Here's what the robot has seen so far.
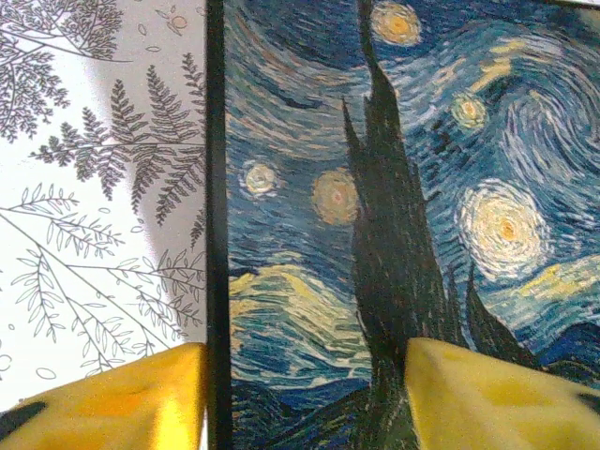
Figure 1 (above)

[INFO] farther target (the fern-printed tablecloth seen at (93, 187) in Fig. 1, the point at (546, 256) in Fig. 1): the fern-printed tablecloth seen at (93, 187) in Fig. 1
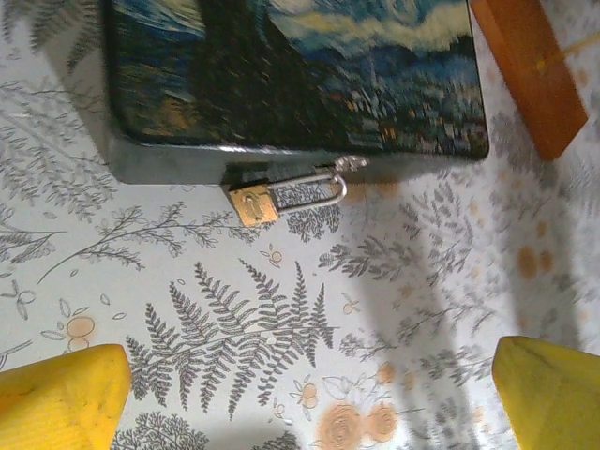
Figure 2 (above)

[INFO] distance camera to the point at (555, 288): 441 millimeters
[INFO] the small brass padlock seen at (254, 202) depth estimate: 232 millimeters
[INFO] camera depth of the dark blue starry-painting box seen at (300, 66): 187 millimeters
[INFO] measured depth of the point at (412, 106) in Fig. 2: 225 millimeters
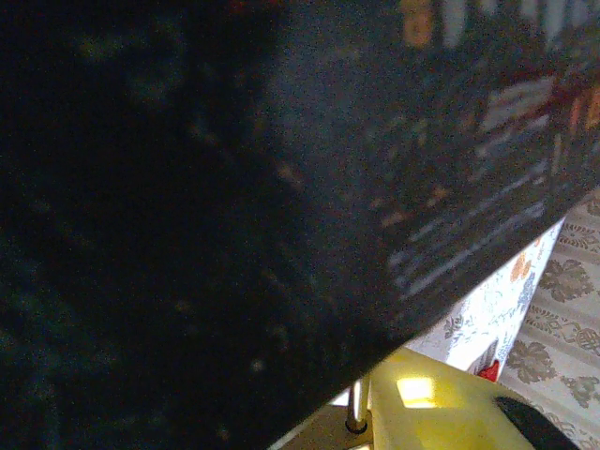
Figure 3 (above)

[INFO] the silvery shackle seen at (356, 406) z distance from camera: 81 millimeters
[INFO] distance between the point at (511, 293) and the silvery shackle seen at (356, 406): 450 millimeters
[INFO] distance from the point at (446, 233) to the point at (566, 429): 652 millimeters
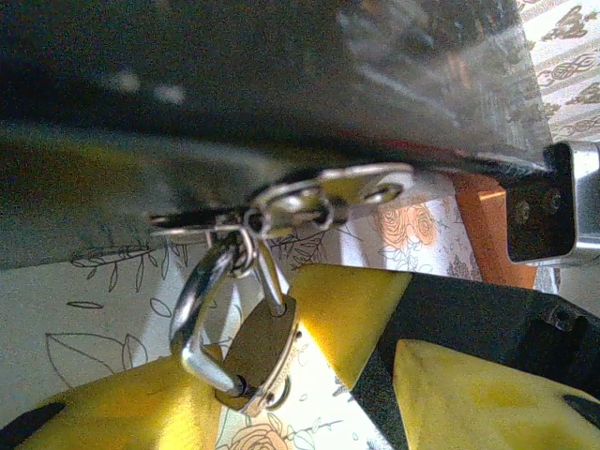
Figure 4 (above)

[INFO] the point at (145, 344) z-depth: 96 millimeters
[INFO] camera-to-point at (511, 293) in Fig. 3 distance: 453 millimeters
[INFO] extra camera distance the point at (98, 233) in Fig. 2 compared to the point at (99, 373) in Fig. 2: 126 millimeters
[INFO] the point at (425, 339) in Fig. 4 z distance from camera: 96 millimeters
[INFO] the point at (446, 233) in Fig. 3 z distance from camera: 65 millimeters
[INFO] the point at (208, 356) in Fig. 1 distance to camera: 94 millimeters
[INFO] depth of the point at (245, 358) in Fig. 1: 91 millimeters
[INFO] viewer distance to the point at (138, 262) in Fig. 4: 99 millimeters
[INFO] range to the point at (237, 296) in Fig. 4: 120 millimeters
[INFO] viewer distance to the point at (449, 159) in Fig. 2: 238 millimeters
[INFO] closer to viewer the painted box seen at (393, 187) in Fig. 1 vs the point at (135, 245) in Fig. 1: the painted box seen at (393, 187) in Fig. 1
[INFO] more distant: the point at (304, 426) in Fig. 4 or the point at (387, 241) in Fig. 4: the point at (387, 241) in Fig. 4
